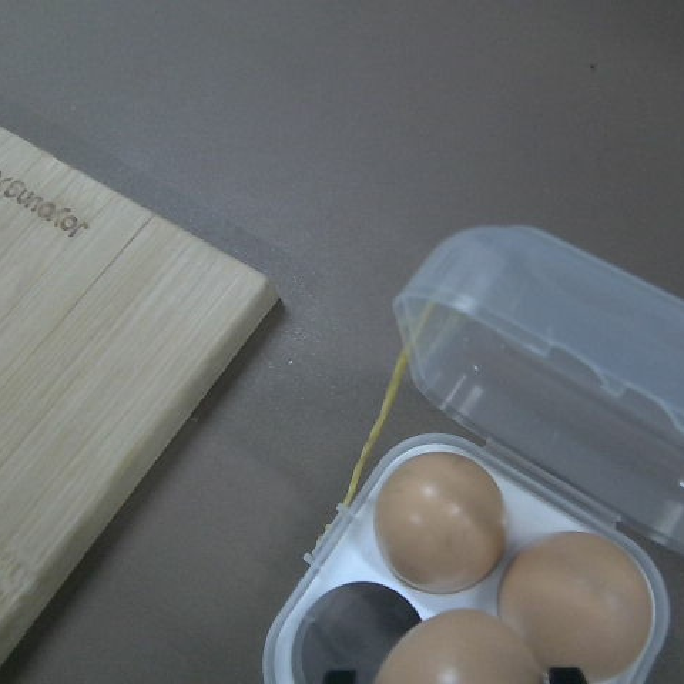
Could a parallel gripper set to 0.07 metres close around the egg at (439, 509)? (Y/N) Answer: Y
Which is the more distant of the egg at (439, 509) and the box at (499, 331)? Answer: The egg
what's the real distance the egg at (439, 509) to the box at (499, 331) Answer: About 8.4 centimetres
